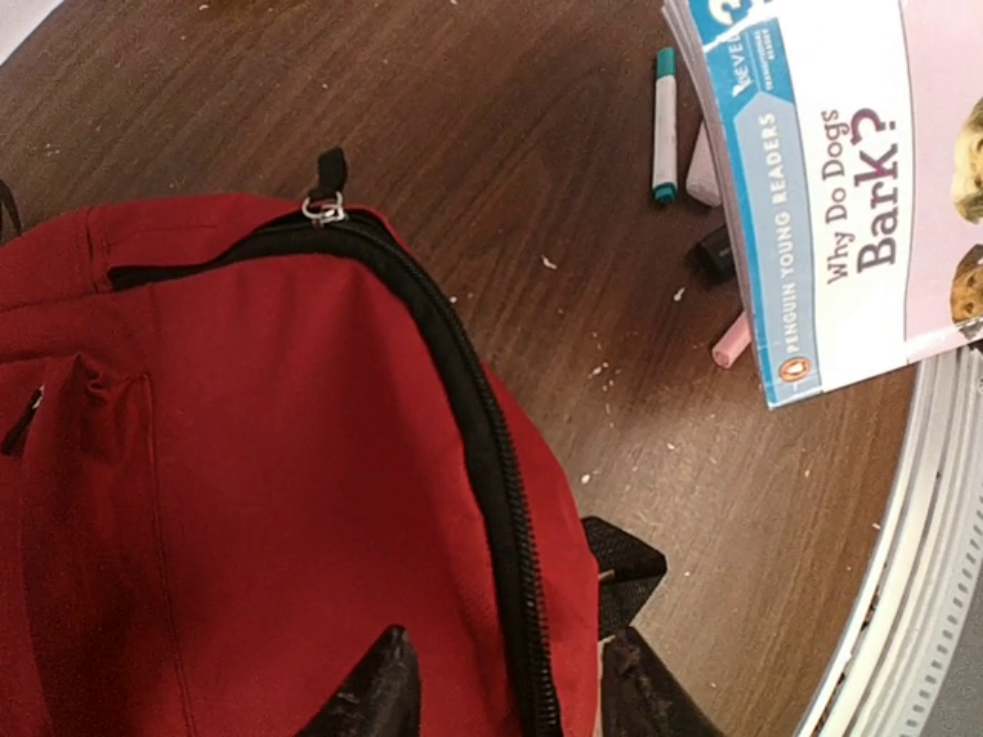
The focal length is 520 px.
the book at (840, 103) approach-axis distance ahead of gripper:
6.6 centimetres
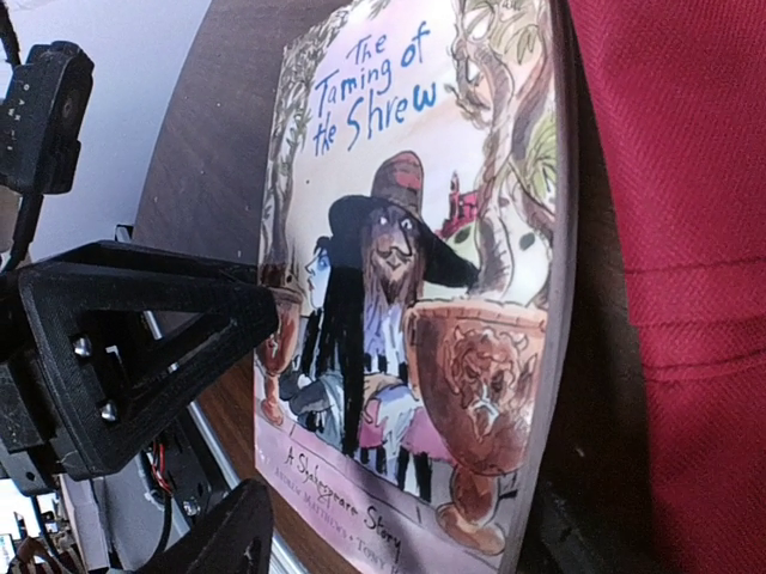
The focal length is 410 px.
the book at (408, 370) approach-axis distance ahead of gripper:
1.9 centimetres
